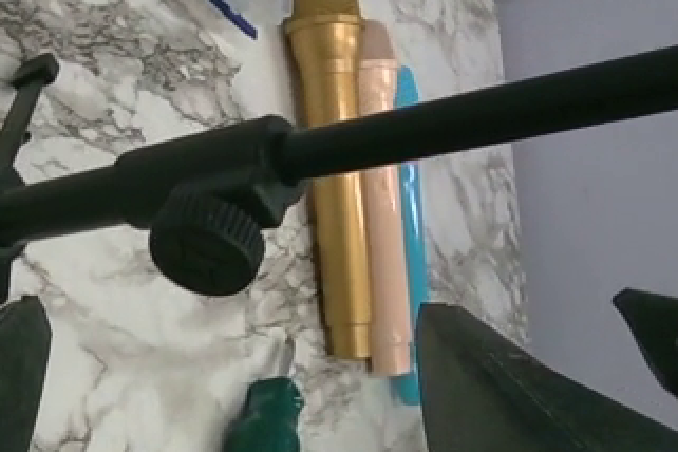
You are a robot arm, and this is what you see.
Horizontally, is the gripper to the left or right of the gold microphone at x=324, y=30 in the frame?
left
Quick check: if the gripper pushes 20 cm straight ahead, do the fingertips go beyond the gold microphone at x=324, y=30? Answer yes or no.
No
